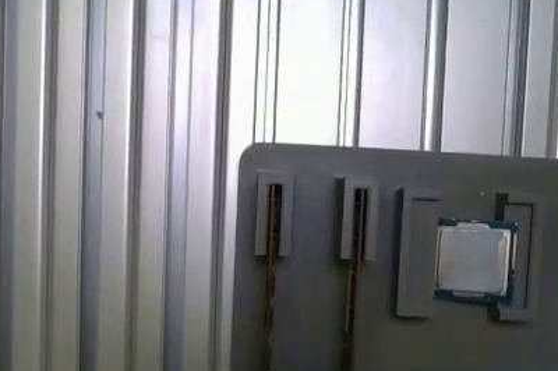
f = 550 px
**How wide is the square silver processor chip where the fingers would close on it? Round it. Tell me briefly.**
Just about 3 centimetres.

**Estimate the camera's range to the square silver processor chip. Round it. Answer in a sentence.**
The square silver processor chip sits about 25 centimetres away.

